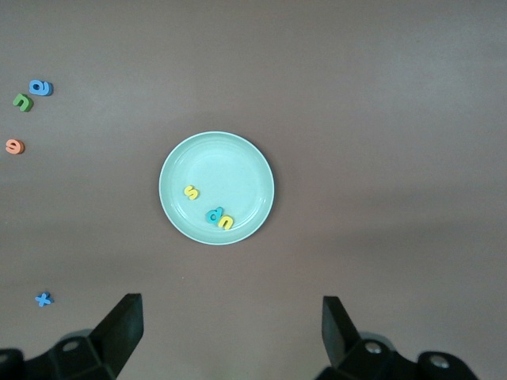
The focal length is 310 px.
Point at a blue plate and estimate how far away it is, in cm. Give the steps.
Position in the image: (219, 162)
Endpoints: (159, 188), (273, 188)
Size in the image = 273 - 159 = 114 px
Physical size: about 19.7 cm
Distance from the camera = focal length * physical size / size in the image = 310 * 19.7 / 114 = 53.6 cm
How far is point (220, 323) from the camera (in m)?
0.60
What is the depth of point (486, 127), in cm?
52.3
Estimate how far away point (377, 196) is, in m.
0.55
